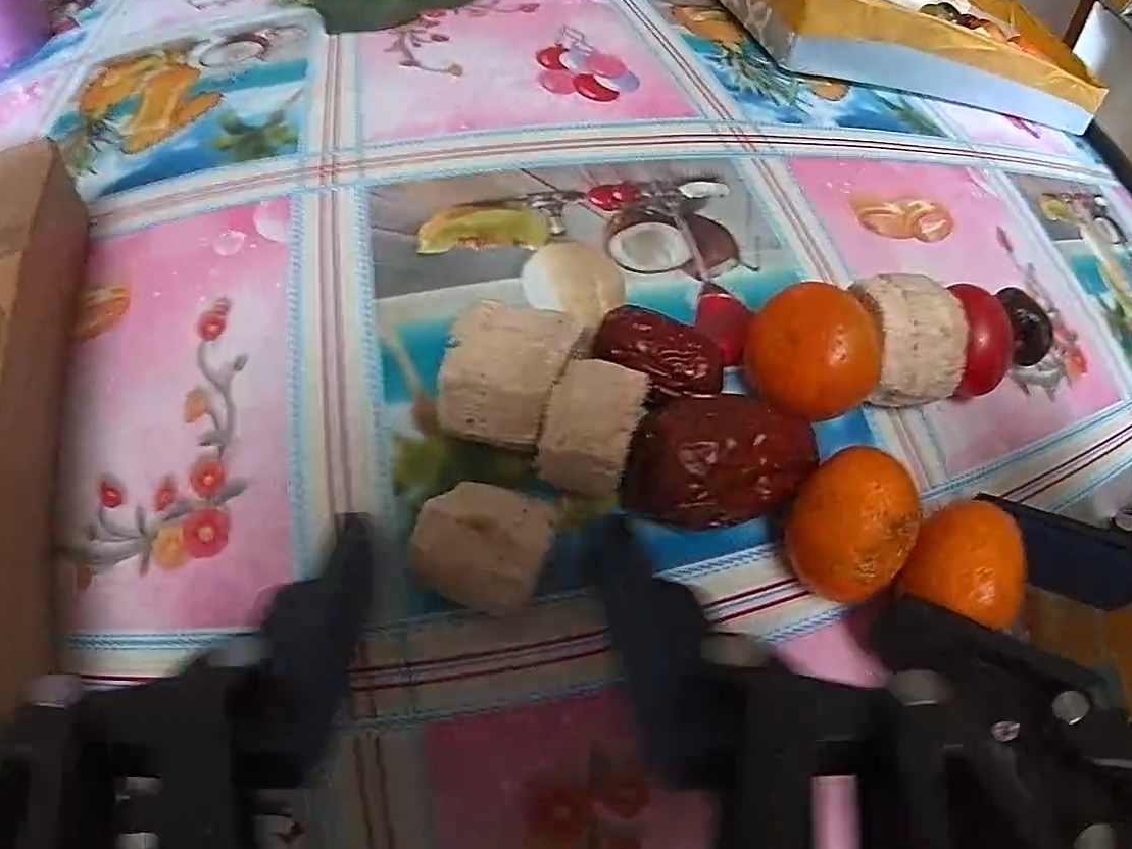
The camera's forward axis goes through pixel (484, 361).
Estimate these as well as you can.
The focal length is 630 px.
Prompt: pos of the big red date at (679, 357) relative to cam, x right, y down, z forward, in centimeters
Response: (4.2, -0.2, 13.2)

